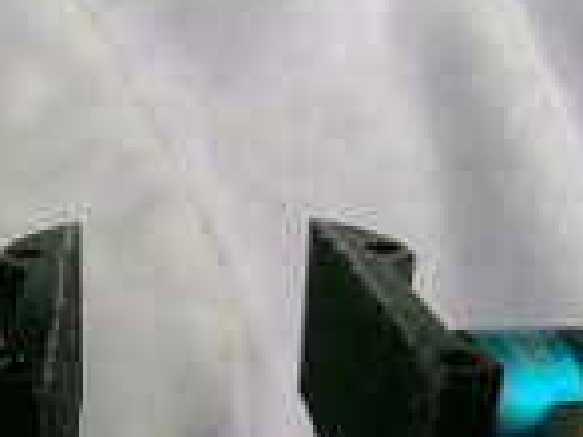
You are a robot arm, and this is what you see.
Which one is farther, camera-wise: pixel (406,347) or pixel (343,168)? -> pixel (343,168)
Is pixel (446,395) nearer than 4 cm to the camera or not? -> no
8 cm — is pixel (557,311) closer than that to the camera? -> no
please estimate depth for pixel (156,164)
Report lengths in centimetres. No need to be exact. -> 21 cm
What is the depth value of pixel (521,184) in centimetres? No need to be exact. -> 22 cm
Tell me the distance from the camera to pixel (49,208). Report lengths in centimetres. No need to be exact. -> 21 cm
